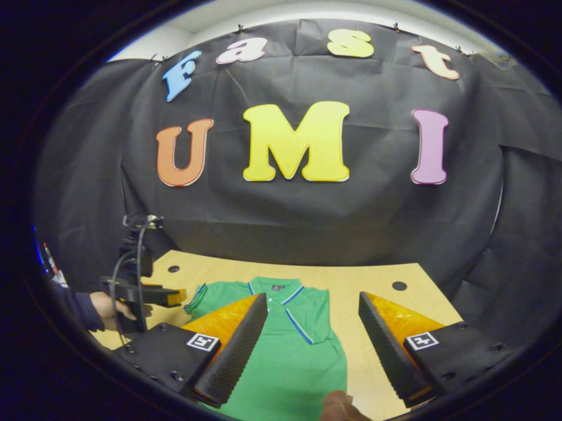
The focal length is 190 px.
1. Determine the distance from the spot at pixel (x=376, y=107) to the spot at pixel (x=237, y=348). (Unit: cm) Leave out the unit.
69.3
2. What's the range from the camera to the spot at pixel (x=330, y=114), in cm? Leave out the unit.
51.3
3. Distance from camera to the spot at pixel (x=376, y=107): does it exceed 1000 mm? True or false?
False
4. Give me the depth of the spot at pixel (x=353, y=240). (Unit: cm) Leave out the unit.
62.0
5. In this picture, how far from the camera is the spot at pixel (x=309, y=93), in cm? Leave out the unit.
50.8
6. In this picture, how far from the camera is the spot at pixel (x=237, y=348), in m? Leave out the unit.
0.072
